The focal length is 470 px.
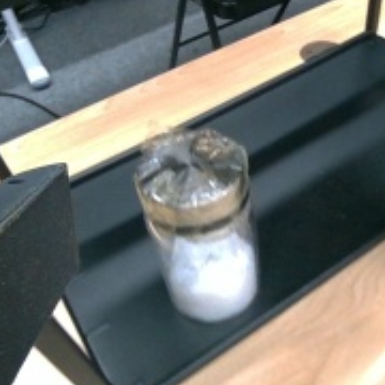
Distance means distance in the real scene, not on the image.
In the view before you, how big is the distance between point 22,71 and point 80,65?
0.271m

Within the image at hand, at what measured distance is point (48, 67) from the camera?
6.851ft

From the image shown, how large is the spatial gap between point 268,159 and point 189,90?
15.2cm

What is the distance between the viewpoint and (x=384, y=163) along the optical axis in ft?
1.216

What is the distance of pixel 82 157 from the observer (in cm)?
44.9

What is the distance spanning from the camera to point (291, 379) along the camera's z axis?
27.1cm

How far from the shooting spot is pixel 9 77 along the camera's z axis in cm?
209.0

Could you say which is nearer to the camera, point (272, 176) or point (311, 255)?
point (311, 255)

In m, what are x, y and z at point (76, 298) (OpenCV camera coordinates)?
(-0.080, 0.074, 0.332)

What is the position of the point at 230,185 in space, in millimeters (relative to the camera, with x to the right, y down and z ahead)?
(18, -4, 220)

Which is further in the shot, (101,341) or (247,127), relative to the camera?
(247,127)

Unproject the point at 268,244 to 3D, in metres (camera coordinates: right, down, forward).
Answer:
(0.055, 0.038, 0.333)

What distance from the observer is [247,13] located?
1.275m

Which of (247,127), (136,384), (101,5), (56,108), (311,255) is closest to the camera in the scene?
(136,384)

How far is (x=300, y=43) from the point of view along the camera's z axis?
543 mm

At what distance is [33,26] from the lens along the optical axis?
2413 mm

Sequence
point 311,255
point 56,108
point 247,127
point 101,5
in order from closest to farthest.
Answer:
point 311,255 → point 247,127 → point 56,108 → point 101,5

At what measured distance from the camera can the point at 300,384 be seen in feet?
0.883

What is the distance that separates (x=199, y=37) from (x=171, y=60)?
15.1 cm

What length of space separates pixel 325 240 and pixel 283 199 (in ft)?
0.163

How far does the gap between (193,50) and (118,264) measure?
5.544 ft

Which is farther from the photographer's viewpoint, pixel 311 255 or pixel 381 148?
pixel 381 148

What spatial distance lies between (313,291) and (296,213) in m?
0.065
